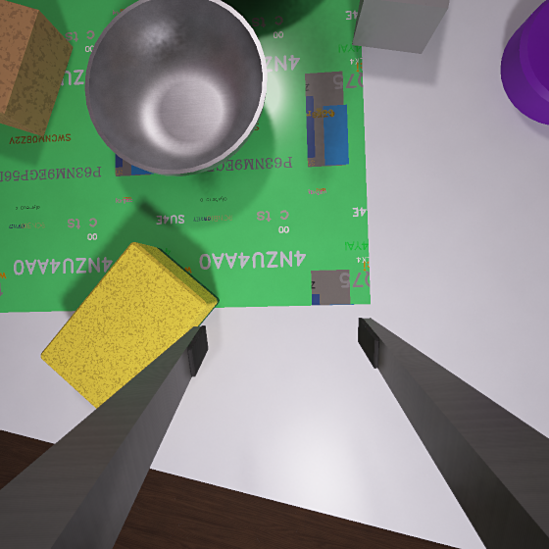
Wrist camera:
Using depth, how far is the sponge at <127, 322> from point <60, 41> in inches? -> 9.1 inches
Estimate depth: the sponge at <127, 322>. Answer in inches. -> 7.2 inches
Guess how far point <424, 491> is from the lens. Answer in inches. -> 8.2 inches
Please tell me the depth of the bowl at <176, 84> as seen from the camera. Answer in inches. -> 8.7 inches
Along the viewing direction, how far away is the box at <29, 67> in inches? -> 8.0 inches
